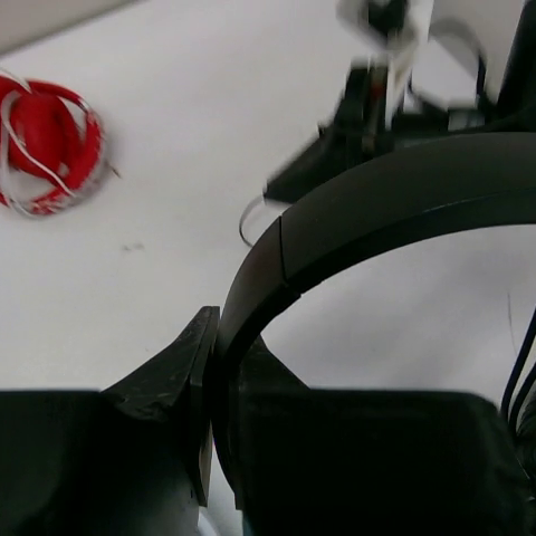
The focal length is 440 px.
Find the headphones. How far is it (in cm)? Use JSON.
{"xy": [16, 123], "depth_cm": 43.6}
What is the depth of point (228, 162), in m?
0.54
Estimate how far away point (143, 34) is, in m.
0.59
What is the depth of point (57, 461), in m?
0.03
